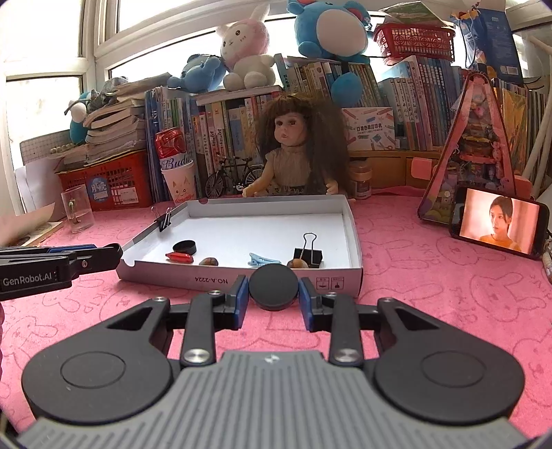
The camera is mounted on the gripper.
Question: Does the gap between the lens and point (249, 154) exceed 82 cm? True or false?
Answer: False

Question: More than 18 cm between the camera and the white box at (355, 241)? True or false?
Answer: True

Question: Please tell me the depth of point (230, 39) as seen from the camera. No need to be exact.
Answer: 56 cm

